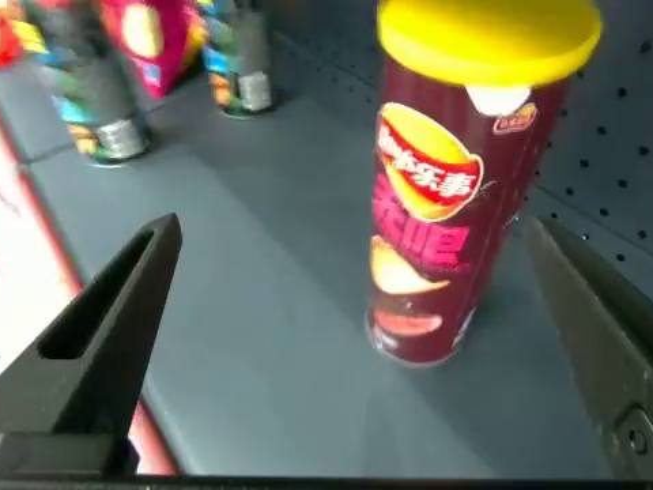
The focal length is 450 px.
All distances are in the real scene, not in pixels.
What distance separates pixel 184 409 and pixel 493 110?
0.783 feet

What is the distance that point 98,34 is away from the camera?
1.132 ft

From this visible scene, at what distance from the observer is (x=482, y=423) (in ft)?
0.88

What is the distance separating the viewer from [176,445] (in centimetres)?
26.1

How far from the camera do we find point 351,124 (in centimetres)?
46.5

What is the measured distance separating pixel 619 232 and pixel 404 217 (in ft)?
0.61

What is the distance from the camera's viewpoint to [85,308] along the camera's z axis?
0.285ft

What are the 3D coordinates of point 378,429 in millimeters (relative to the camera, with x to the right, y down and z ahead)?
(31, 109, 267)

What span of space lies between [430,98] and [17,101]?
0.55m

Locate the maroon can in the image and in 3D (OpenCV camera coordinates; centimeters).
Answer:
(446, 204), at (4.7, -1.5, 17.5)

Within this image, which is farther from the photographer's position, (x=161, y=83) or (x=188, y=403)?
(x=161, y=83)

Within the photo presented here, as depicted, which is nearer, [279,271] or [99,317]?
[99,317]

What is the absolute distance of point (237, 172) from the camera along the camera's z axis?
422mm

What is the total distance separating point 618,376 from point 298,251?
28.3 centimetres

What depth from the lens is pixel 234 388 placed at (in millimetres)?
283

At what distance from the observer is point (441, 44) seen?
0.14 metres

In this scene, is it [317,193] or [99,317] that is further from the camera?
[317,193]

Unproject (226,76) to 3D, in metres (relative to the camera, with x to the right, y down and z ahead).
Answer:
(-0.096, -0.162, 0.433)
